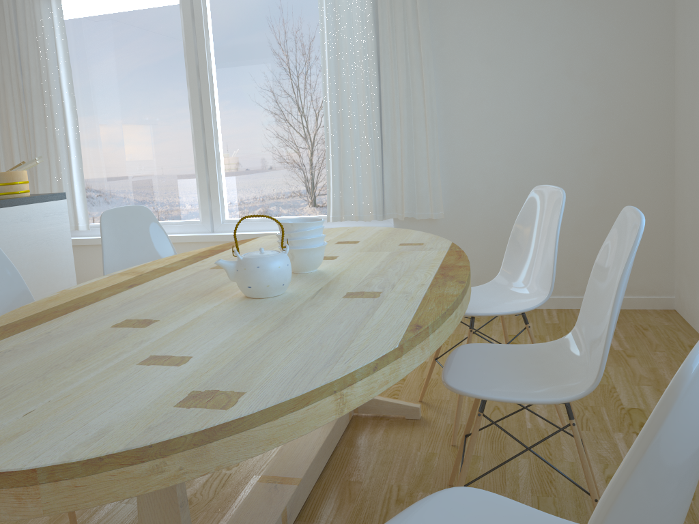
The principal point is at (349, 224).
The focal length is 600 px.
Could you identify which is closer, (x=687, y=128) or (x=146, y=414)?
(x=146, y=414)

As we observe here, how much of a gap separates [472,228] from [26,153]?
338 centimetres

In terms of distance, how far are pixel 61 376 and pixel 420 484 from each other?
4.24 feet

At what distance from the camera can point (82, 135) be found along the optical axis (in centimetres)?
465

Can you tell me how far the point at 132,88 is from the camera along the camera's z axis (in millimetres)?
4486

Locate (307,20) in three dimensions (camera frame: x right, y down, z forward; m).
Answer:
(-0.28, -1.38, 4.09)

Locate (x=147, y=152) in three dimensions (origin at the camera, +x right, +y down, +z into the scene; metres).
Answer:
(-1.51, -0.54, 4.53)

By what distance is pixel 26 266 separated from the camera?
3136 millimetres

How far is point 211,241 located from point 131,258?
1.64 metres

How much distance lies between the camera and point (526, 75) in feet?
12.2

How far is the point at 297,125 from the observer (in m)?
4.21

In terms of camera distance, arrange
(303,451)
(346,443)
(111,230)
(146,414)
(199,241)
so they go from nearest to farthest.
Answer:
(146,414) → (303,451) → (346,443) → (111,230) → (199,241)

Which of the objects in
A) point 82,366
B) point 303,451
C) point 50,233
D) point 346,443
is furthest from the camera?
point 50,233

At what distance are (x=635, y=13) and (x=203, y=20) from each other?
9.18ft

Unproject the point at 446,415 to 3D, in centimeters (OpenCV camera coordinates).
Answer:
(39, 77, 244)

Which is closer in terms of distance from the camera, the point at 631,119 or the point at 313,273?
the point at 313,273

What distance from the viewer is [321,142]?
165 inches

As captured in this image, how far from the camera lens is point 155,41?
4390 mm

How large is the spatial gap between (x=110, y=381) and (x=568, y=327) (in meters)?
2.96

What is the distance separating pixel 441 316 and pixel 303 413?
472 mm

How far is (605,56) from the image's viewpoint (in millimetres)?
3582

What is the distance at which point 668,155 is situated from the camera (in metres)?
3.57

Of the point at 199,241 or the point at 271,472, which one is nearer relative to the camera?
the point at 271,472
